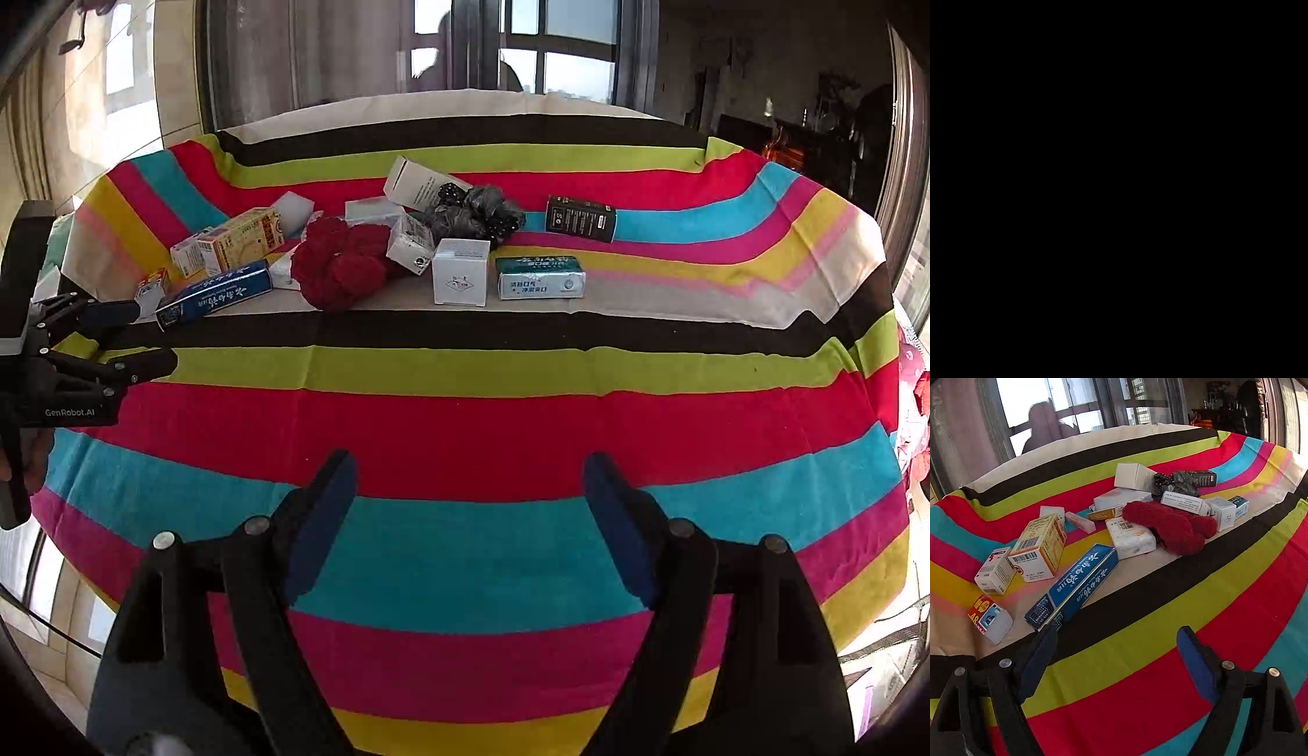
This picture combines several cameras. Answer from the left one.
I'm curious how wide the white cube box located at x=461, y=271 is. roughly 1.6 inches
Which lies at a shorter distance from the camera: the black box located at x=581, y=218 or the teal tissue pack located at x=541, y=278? the teal tissue pack
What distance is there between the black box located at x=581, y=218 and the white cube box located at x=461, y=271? roughly 8.2 inches
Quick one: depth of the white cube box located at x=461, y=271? roughly 10.2 inches
